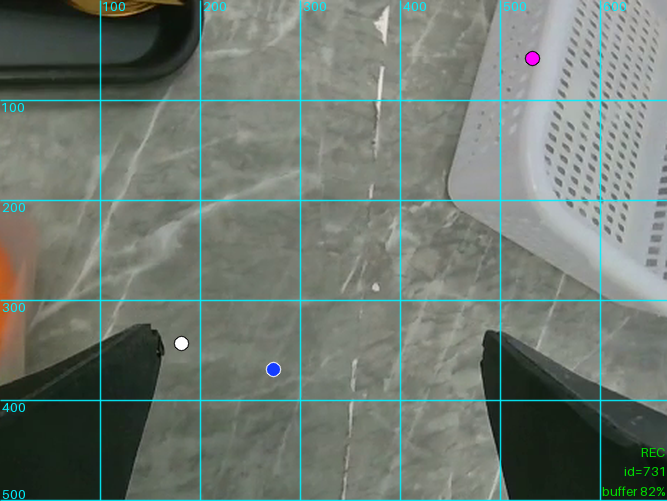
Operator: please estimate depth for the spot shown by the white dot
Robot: 269 millimetres
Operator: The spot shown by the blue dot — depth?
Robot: 291 millimetres
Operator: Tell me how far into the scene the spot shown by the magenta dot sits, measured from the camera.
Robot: 267 millimetres
